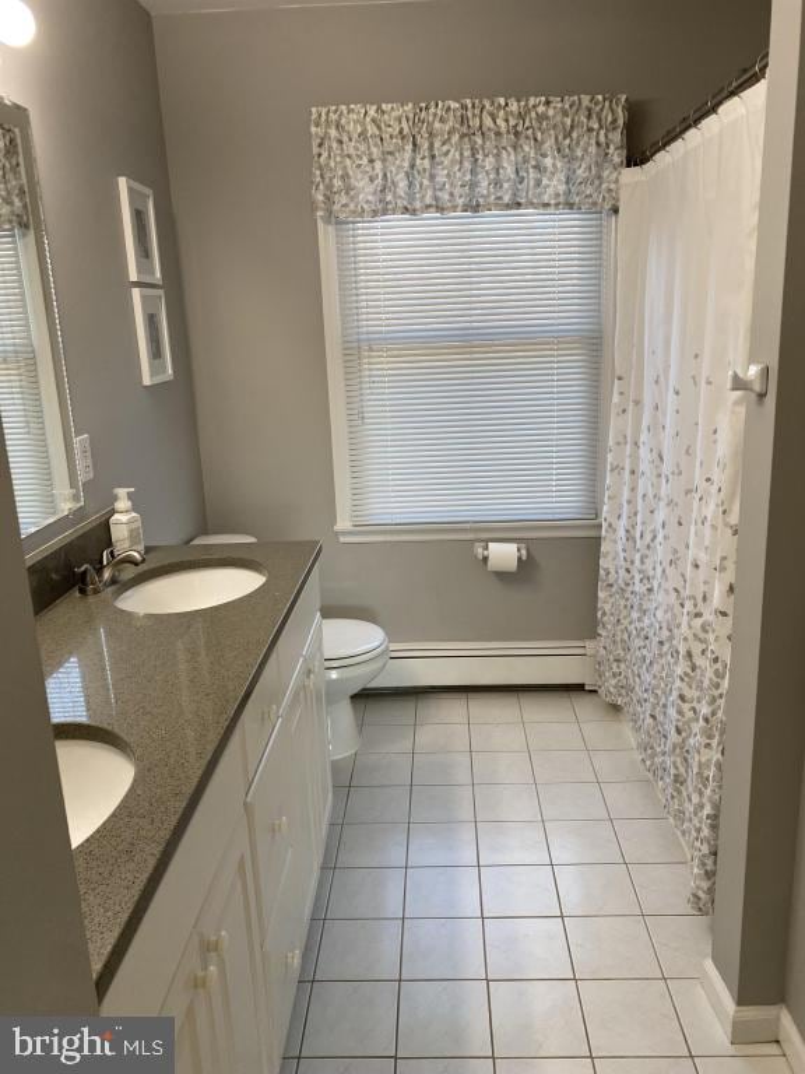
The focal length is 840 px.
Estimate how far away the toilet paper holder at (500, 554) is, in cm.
327.1
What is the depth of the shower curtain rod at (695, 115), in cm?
202.5
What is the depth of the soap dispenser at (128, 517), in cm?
227.9
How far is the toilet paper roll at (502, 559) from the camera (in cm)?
322.9
